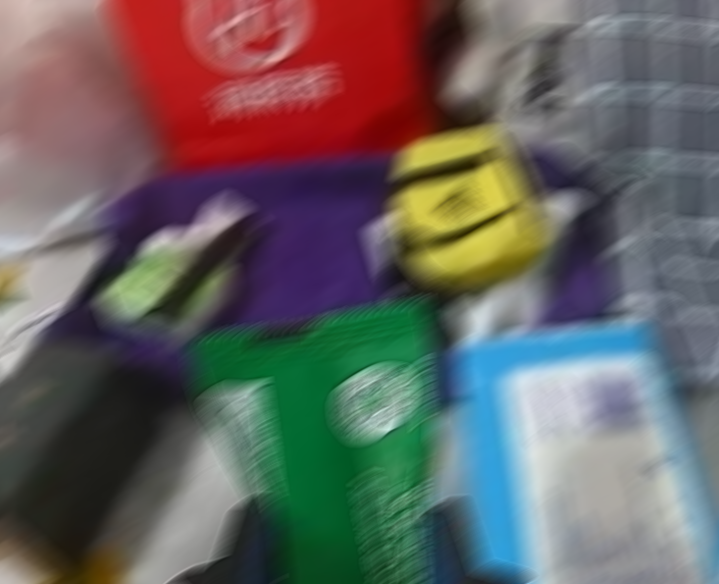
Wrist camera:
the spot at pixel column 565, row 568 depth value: 190 millimetres
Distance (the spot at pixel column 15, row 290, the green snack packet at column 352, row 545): 495 millimetres
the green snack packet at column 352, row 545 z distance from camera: 115 millimetres
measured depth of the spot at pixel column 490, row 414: 245 millimetres
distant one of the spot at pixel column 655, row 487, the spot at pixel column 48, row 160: the spot at pixel column 48, row 160
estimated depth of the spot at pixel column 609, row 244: 351 millimetres
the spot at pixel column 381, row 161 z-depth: 468 millimetres
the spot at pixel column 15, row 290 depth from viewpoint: 501 millimetres
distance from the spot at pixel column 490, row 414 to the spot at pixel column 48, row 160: 413 millimetres
